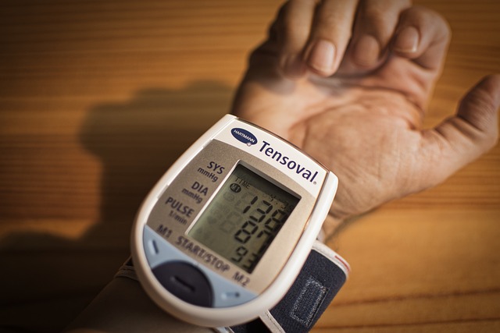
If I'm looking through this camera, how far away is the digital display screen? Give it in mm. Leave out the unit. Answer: 223
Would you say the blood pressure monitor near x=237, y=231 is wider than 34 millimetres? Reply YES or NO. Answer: YES
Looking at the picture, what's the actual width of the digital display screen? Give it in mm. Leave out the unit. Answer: 32
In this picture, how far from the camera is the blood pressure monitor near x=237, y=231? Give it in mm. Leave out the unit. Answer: 220
